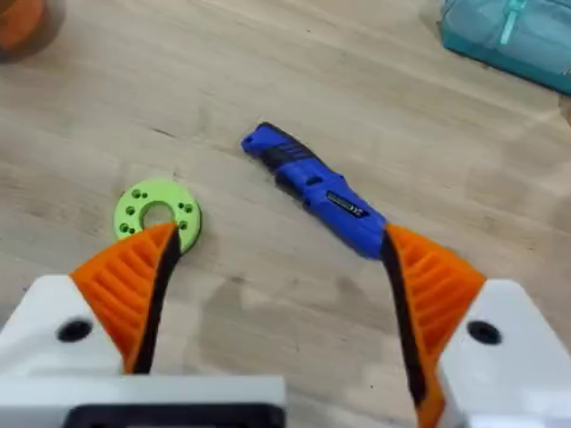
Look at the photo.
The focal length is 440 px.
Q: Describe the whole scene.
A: A blue utility knife and a light green ring-shaped disc lie on a pale wooden surface. Two gripper fingers with orange ridged pads and white bases reach in from the bottom. A round orange object is partly visible in the top left corner, and a teal translucent item is partly visible in the top right.
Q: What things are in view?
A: A blue utility knife, a green disc with holes, part of a teal translucent item, part of a round orange object, and two orange-and-white gripper fingers.
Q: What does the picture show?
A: A gripper's view of a wooden surface with a blue utility knife, a green disc and a few partly visible items on it.
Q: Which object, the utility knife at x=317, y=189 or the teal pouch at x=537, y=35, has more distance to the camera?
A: teal pouch
